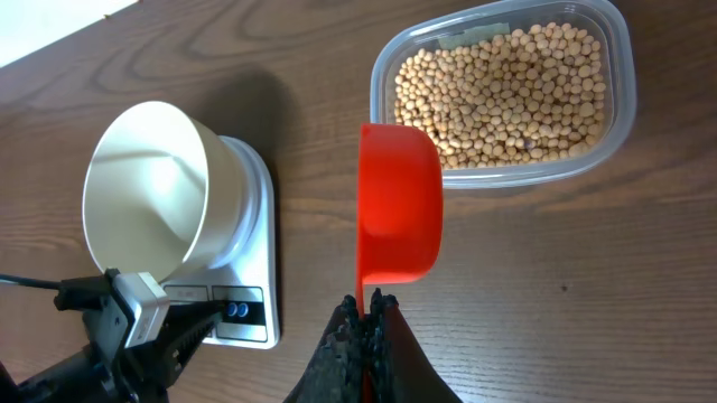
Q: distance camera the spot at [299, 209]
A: 368 mm
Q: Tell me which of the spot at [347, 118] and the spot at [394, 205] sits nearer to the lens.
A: the spot at [394, 205]
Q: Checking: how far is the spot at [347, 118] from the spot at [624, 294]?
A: 265 mm
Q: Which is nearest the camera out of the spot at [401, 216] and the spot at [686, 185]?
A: the spot at [401, 216]
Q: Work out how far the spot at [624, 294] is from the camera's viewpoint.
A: 250 mm
